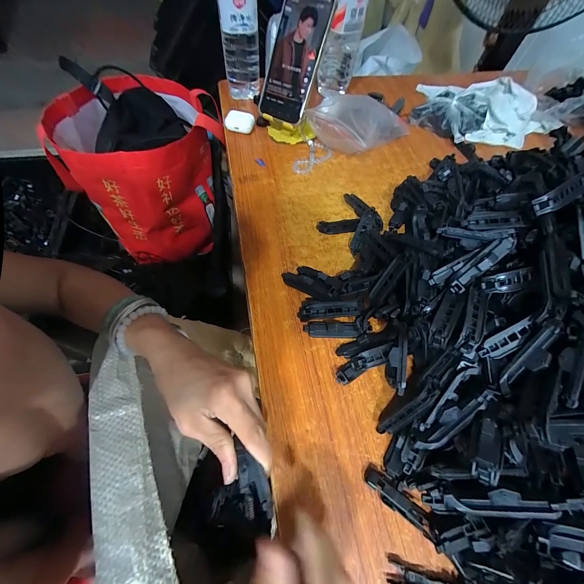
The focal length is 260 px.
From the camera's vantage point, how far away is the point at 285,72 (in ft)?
1.363

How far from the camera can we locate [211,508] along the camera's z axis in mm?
370

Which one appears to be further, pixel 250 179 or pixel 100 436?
pixel 250 179

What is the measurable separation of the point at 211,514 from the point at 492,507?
347 mm

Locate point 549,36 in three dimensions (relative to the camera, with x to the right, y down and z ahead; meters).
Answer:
(0.604, -0.598, 0.620)

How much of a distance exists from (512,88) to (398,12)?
102.8 centimetres

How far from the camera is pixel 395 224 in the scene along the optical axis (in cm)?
36.9

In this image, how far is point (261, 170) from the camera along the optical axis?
0.431 meters

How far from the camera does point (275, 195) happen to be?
1.344ft

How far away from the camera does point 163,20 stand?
85.2 centimetres

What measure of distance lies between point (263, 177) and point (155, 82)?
40.4cm

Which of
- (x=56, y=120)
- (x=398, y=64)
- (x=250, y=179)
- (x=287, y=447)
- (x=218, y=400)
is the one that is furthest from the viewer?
(x=398, y=64)

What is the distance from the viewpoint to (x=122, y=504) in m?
0.248

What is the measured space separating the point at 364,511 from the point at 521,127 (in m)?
0.711

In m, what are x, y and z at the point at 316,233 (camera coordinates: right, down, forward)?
(0.036, -0.084, 0.381)

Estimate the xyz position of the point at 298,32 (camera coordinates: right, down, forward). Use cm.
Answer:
(0.9, -39.2, 40.0)

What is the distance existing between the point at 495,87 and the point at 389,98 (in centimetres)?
20.1

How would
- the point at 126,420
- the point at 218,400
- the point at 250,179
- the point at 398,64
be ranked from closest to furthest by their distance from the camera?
the point at 218,400
the point at 126,420
the point at 250,179
the point at 398,64

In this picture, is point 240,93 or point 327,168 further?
point 240,93

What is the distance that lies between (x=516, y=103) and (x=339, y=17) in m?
0.379

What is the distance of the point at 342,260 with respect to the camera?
0.362 meters

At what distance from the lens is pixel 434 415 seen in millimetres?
233

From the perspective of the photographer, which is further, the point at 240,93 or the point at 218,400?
the point at 240,93
